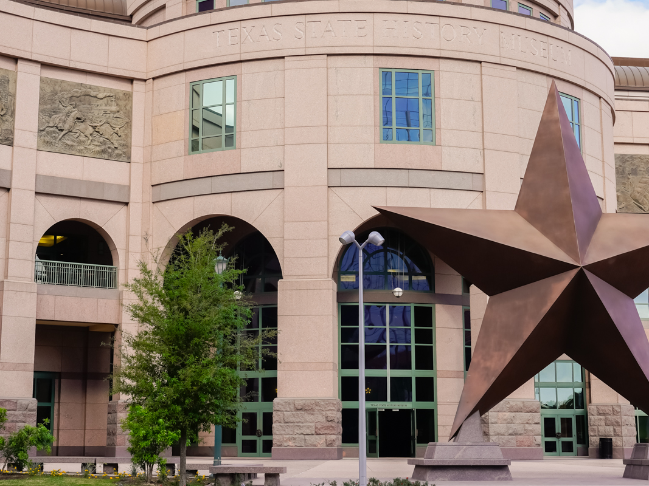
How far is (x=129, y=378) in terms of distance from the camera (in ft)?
75.2

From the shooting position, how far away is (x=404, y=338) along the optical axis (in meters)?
39.4

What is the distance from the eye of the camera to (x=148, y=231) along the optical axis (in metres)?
39.8

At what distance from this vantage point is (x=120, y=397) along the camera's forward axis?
39871mm

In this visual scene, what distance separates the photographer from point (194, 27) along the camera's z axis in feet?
133

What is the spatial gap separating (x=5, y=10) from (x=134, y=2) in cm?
945

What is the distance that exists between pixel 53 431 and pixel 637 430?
2418 cm

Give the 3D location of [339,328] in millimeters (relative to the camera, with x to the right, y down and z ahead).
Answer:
(552, 3161, 39270)

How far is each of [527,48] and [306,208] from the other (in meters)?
10.9

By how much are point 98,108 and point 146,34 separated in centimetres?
370

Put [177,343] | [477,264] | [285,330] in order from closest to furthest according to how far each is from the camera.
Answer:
1. [177,343]
2. [477,264]
3. [285,330]

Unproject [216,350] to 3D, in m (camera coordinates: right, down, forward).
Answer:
(-2.42, 2.39, 23.72)

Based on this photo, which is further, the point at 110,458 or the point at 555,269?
the point at 110,458

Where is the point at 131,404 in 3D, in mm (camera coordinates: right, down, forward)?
(-4203, 3516, 23105)

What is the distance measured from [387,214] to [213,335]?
625cm

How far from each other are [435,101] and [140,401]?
19720mm

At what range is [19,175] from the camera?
38214mm

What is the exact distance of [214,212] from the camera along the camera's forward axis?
3899 cm

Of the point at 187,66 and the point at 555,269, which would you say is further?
the point at 187,66

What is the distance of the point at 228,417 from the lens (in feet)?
75.9

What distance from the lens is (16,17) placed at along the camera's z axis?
1534 inches

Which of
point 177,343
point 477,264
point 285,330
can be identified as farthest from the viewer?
point 285,330
